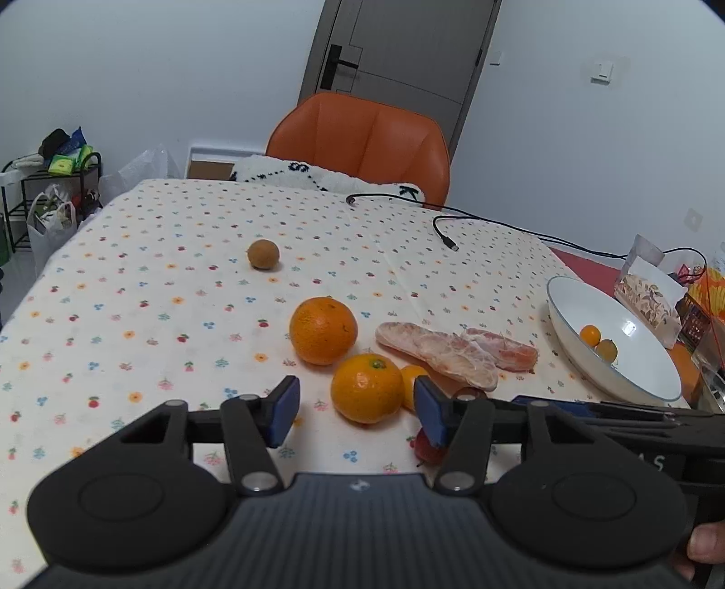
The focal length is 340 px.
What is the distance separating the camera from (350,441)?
6.60 inches

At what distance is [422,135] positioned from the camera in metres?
0.805

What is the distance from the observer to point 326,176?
2.519ft

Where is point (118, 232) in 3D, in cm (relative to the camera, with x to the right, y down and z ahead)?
(-24.0, -7.0, 26.8)

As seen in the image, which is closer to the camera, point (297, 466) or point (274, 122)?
point (297, 466)

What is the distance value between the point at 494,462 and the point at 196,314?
21.5 cm

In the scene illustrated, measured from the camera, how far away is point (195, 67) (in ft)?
3.770

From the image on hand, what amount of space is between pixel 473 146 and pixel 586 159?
2.416 ft

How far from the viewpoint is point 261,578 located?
35 mm

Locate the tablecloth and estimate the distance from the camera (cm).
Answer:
[180,272], 24.5 cm

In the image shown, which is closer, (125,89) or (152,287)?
(152,287)

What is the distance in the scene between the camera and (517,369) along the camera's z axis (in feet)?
0.804

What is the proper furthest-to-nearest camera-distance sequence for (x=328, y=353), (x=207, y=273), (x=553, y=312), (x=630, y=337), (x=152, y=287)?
1. (x=630, y=337)
2. (x=553, y=312)
3. (x=207, y=273)
4. (x=152, y=287)
5. (x=328, y=353)

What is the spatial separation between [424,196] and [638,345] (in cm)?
61.2

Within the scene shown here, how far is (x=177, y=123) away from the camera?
128.9 cm

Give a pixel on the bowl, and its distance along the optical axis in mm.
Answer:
[630, 328], 334 mm

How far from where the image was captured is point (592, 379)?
0.827ft

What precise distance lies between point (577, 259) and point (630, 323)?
32.4 cm

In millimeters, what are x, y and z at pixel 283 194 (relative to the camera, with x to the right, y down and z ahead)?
(-105, -151, 445)

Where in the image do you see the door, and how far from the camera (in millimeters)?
[399, 46], 1299 millimeters
